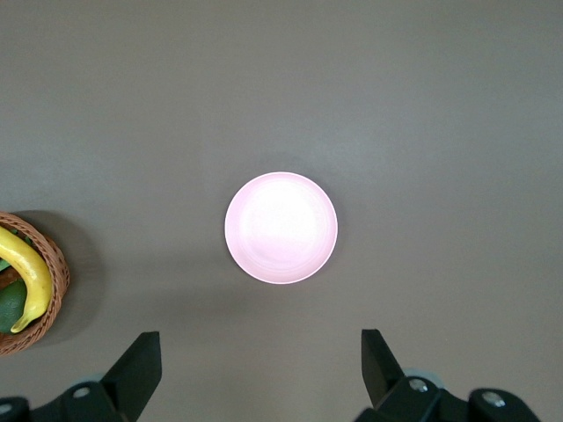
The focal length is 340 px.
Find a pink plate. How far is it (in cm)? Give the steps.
Location: (280, 227)
Edge pixels: (224, 228), (338, 228)
Size in the image = 338 − 224 = 114 px
Real size ≈ 19.9 cm
Depth = focal length × real size ÷ size in the image = 340 × 19.9 ÷ 114 = 59.4 cm
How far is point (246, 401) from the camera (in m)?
0.639
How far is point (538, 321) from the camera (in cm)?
63.4
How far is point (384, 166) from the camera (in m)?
0.615
